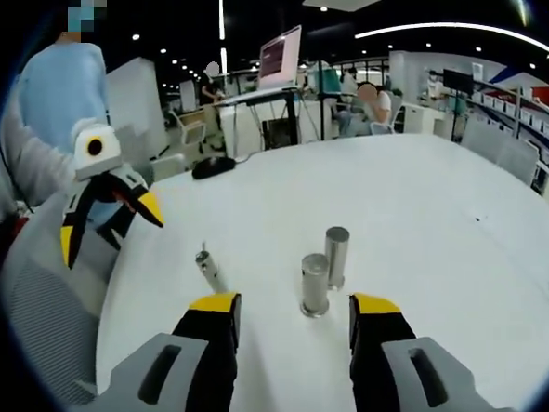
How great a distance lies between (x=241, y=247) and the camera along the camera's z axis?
0.24 metres

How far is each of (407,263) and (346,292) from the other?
83mm

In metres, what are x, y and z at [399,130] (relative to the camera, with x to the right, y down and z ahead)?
(2.202, -1.363, 2.802)

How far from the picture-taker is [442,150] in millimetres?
493

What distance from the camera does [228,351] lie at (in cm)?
6.8

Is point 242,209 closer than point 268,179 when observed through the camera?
Yes

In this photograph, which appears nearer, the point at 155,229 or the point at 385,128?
the point at 155,229

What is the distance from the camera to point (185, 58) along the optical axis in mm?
3726

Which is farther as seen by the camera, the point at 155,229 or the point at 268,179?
the point at 268,179

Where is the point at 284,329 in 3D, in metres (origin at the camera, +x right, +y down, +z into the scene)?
(0.007, 0.107, 0.146)

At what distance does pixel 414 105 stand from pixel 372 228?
11.414 feet

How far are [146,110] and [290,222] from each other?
173.28 inches

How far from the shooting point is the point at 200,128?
2.46 m

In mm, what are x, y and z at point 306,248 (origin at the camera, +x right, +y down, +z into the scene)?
(37, 50, 225)

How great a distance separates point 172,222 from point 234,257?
0.15 metres

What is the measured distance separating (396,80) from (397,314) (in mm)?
5709

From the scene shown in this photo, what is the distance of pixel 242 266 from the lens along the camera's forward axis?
0.21m

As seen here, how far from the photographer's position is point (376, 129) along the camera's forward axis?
1.70 metres

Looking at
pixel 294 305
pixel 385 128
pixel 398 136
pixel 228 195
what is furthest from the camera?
pixel 385 128

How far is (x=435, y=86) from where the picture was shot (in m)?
2.60

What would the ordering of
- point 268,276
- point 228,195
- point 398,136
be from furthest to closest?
1. point 398,136
2. point 228,195
3. point 268,276

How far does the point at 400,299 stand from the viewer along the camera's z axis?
0.15 metres

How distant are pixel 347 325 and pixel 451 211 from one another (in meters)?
0.27
